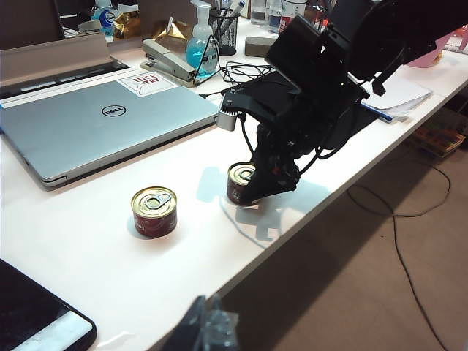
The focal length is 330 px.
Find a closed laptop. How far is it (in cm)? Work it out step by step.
Pixel: (102, 121)
Endpoints: (18, 150), (205, 99)
Size in the image = sqrt((205 - 18)^2 + (150 - 99)^2) = 194 px
Real size ≈ 32.1 cm
Depth = focal length * real size / size in the image = 330 * 32.1 / 194 = 54.6 cm
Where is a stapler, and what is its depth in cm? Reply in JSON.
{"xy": [170, 58], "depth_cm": 74.0}
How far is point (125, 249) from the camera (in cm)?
38.8
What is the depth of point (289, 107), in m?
0.40
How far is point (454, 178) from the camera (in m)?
1.95
